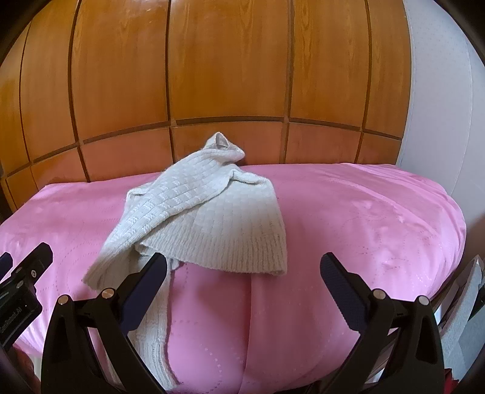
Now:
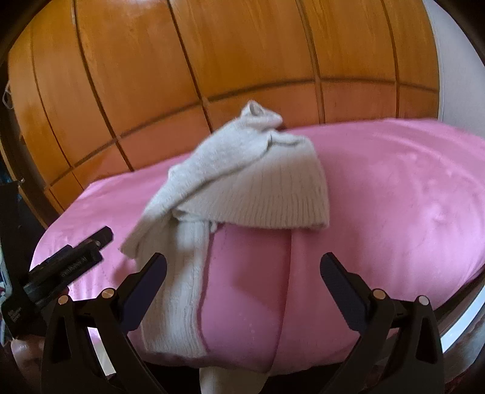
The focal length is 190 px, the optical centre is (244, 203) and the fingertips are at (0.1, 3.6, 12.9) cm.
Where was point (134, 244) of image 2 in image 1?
[97, 277]
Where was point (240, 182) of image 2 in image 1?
[201, 220]
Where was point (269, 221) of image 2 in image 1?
[230, 265]
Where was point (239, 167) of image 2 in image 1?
[200, 202]
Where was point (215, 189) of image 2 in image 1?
[178, 226]
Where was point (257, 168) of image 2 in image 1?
[218, 207]
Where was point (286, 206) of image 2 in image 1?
[246, 251]
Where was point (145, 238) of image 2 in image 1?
[107, 271]
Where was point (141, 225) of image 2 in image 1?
[104, 258]
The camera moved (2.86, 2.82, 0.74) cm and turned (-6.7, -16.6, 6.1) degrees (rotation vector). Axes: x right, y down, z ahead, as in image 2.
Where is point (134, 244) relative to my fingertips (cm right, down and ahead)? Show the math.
In image 1: (97, 277)
Lens distortion: too large to triangulate
Estimated depth ≈ 20.1 cm
Right of the camera ≈ -13.5 cm
Down from the camera ≈ 5.0 cm
From the fingertips = (right, down, depth) - fingertips = (-13.5, 5.0, 20.1) - (0.1, 3.6, 12.9) = (-13.6, 1.4, 7.2) cm
If I closed now, would that point be between the fingertips? no
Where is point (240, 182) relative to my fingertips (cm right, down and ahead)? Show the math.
In image 1: (201, 220)
Lens distortion: too large to triangulate
Estimated depth ≈ 32.3 cm
Right of the camera = (x - centre x) * depth / focal length = (240 - 244) * 32.3 / 190 = -0.7 cm
Down from the camera = (y - centre y) * depth / focal length = (182 - 203) * 32.3 / 190 = -3.6 cm
From the fingertips = (right, down, depth) - fingertips = (-0.7, -3.6, 32.3) - (0.1, 3.6, 12.9) = (-0.8, -7.2, 19.4) cm
If I closed now, would that point be between the fingertips? no
